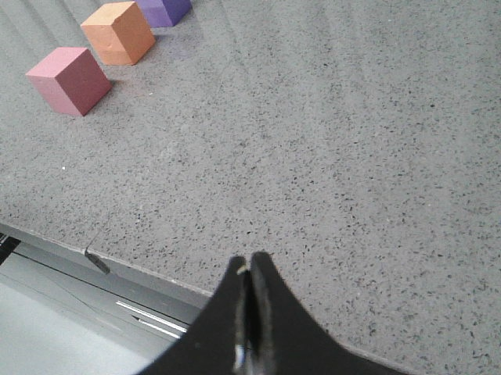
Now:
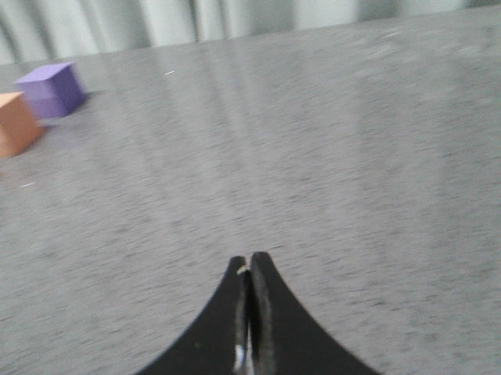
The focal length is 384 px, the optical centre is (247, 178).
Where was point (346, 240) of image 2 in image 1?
[475, 172]
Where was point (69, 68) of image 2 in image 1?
out of view
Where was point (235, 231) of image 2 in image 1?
[353, 154]
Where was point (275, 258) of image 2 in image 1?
[396, 184]
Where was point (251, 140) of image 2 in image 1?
[369, 58]
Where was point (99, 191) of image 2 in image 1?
[217, 105]
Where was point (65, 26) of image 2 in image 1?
out of view
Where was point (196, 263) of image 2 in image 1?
[315, 181]
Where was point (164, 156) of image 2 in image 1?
[277, 73]
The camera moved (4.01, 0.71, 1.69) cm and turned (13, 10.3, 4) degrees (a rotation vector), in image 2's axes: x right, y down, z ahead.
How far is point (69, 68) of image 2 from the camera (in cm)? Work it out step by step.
Same point in image 1: out of view, so can't triangulate
Depth by eye ≈ 57.3 cm
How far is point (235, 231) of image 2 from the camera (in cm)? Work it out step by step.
Same point in image 1: (353, 154)
Lens distortion: small
Without the rotation = (353, 154) rotated by (-13, -10.3, -4) degrees = (283, 236)
Parallax in x = 283 − 235 = 48 px
Pixels from centre = 283 − 247 = 36 px
Depth = (focal length × move right − pixels from centre × move ahead) ÷ parallax = (384 × 4.01 − 36 × 1.69) ÷ 48 = (1539.84 − 60.84) ÷ 48 = 1479 ÷ 48 = 30.8 cm
